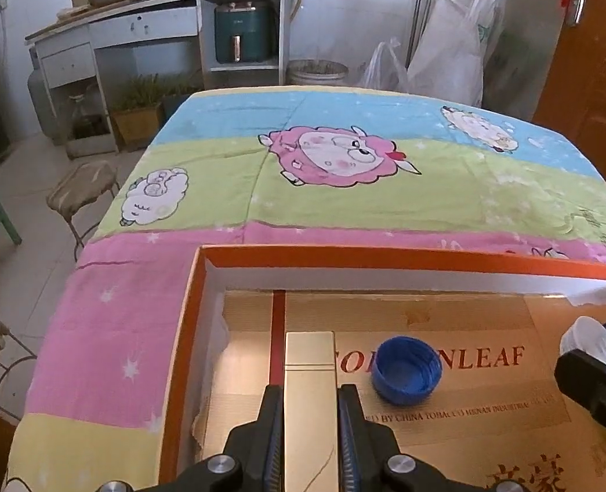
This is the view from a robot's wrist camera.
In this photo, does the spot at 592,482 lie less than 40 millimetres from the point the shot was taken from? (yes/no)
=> No
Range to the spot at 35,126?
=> Roughly 1839 millimetres from the viewpoint.
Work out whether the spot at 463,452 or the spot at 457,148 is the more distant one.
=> The spot at 457,148 is further.
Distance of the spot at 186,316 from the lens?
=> About 140 millimetres.
